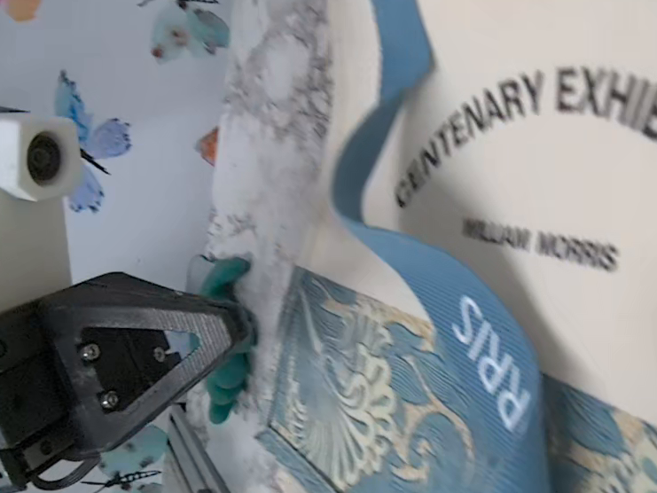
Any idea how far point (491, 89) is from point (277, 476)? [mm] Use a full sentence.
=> Taking depth into account, point (491, 89) and point (277, 476) are 328 millimetres apart.
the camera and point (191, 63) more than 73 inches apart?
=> Nope.
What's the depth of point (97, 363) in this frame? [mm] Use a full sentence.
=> From the lens, point (97, 363) is about 255 millimetres away.
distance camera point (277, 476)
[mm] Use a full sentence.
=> From the lens, point (277, 476) is about 434 millimetres away.
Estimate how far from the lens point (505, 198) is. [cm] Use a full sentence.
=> In camera coordinates, point (505, 198) has a depth of 19.6 centimetres.
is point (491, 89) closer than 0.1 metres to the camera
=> Nope.
